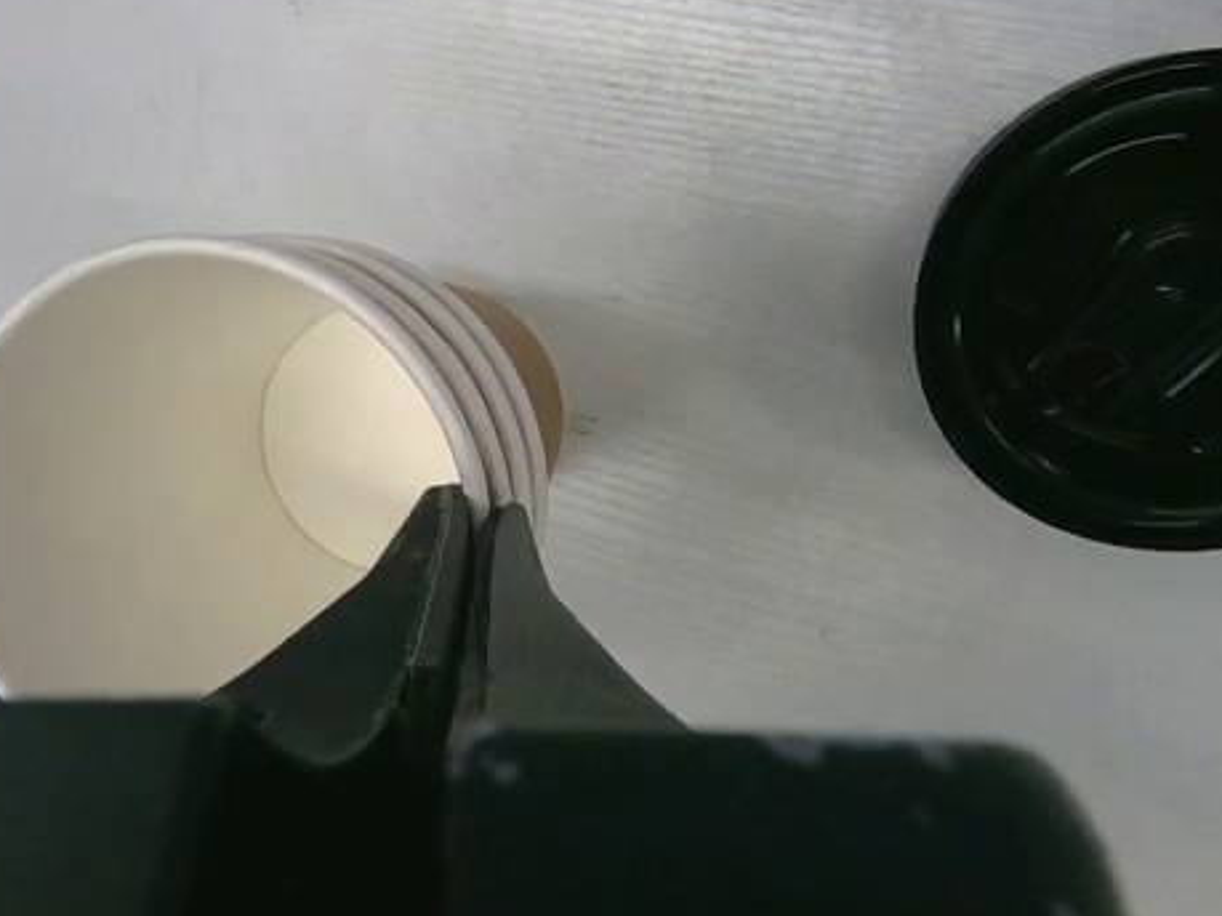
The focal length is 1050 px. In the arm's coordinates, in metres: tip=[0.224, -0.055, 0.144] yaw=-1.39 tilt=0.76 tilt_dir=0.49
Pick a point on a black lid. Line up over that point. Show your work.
Black lid: pixel (1140, 315)
Spot straight below the gripper: (637, 386)
Offset right in the image ≈ 0.104 m
Offset up in the image ≈ 0.027 m
Image right, in the arm's axes = (cos(yaw), sin(yaw)) = (cos(-1.39), sin(-1.39)) = (0.180, -0.984)
Image up, in the arm's axes = (-sin(yaw), cos(yaw)) = (0.984, 0.180)
Move = offset right × image right + offset up × image up = 0.104 × (0.180, -0.984) + 0.027 × (0.984, 0.180) = (0.045, -0.097) m
Target = tip + move = (0.224, -0.055) + (0.045, -0.097) = (0.269, -0.152) m
Length of the move = √(0.045² + (-0.097)²) = 0.107 m
Lined up before the move (within 0.02 m)? 0.107 ≥ 0.02, so no
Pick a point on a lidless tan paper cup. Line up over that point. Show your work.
Lidless tan paper cup: pixel (193, 435)
Spot straight below the gripper: (637, 386)
Offset right in the image ≈ -0.071 m
Offset up in the image ≈ 0.001 m
Image right, in the arm's axes = (cos(yaw), sin(yaw)) = (cos(-1.39), sin(-1.39)) = (0.180, -0.984)
Image up, in the arm's axes = (-sin(yaw), cos(yaw)) = (0.984, 0.180)
Move = offset right × image right + offset up × image up = -0.071 × (0.180, -0.984) + 0.001 × (0.984, 0.180) = (-0.012, 0.070) m
Target = tip + move = (0.224, -0.055) + (-0.012, 0.070) = (0.212, 0.015) m
Length of the move = √((-0.012)² + 0.070²) = 0.071 m
Lined up before the move (within 0.02 m)? 0.071 ≥ 0.02, so no
